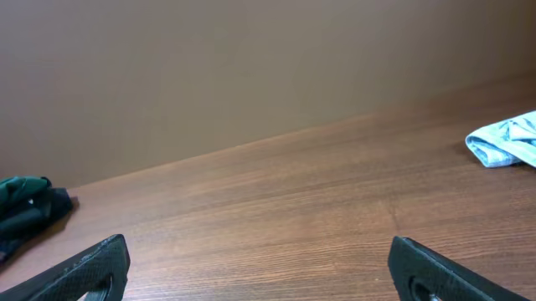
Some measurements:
1. Relative to my fingertips, how far to the side is the pale blue-and-white striped garment at (501, 143)?
[A] left by 294 millimeters [B] right by 294 millimeters
[B] right by 294 millimeters
2. Is the gripper going to be short of the pale blue-and-white striped garment at (501, 143) even after moving 100 millimeters in the direction it points?
[A] No [B] Yes
[B] Yes
